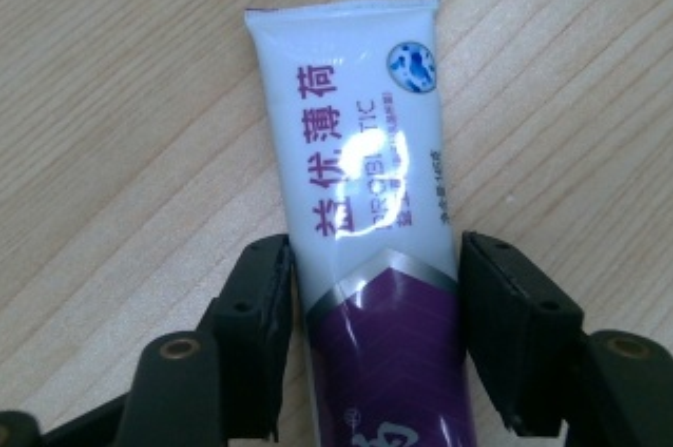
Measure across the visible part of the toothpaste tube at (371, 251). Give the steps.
Physical span: about 2.9 cm
Edge pixels: (295, 259), (452, 244)
Span in the image = sqrt((452 - 295)^2 + (259 - 244)^2) = 158 px
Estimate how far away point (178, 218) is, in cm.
11.3
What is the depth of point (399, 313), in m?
0.088
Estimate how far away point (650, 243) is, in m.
0.108
